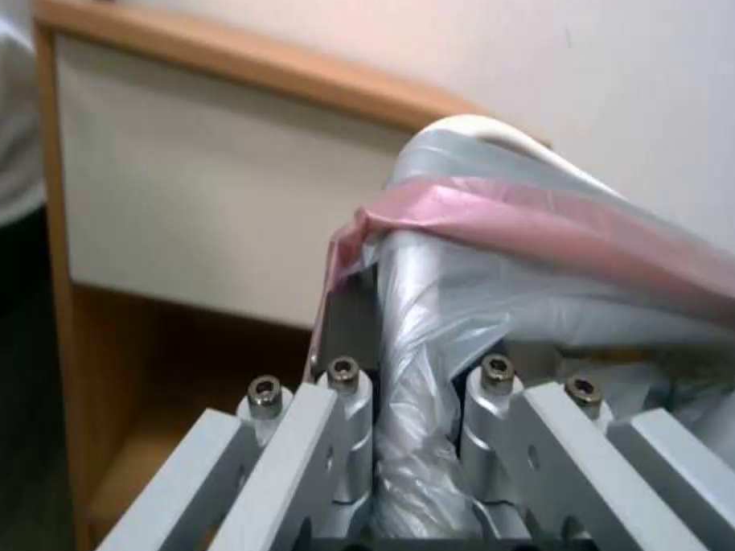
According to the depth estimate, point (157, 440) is 487 mm from the camera.
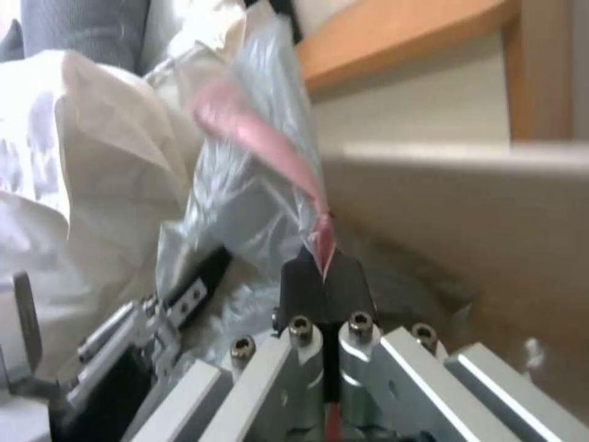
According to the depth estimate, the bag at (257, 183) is 143 mm from the camera.
